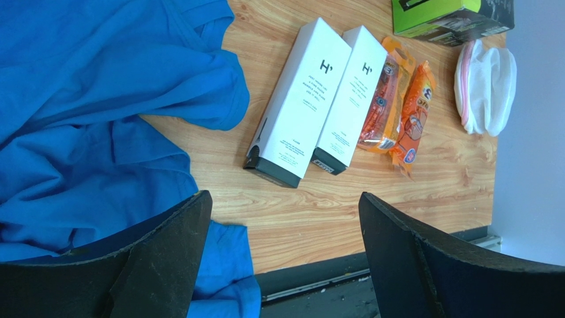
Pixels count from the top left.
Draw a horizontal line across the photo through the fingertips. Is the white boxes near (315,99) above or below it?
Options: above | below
above
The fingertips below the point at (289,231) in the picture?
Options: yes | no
no
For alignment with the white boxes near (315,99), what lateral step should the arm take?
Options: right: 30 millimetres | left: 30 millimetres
right: 30 millimetres
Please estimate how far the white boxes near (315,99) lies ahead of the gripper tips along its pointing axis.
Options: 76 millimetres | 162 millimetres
162 millimetres
